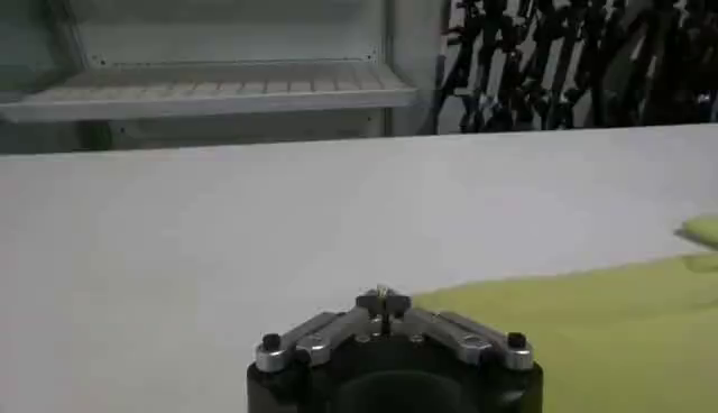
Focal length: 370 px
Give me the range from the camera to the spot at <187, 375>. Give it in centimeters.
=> 18.7 cm
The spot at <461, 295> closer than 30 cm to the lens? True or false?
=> true
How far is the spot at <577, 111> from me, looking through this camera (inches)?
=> 47.7 in
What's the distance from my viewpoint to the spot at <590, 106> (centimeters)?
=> 121.3 cm
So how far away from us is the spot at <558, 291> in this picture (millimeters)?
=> 239 mm
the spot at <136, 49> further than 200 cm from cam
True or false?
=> false
